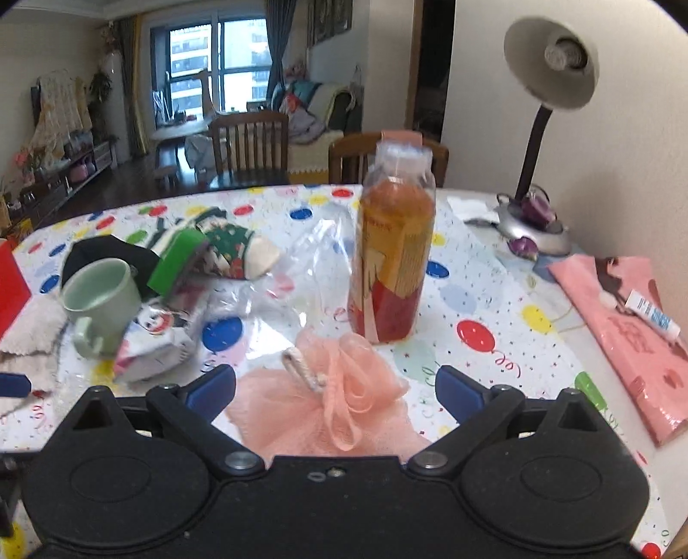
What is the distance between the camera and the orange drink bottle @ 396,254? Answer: 0.256 meters
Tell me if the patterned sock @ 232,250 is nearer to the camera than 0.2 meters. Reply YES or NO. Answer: NO
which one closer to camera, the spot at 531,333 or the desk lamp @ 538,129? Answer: the spot at 531,333
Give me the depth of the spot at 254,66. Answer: 3.752 meters
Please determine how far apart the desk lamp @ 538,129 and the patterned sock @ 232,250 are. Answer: 0.563 meters
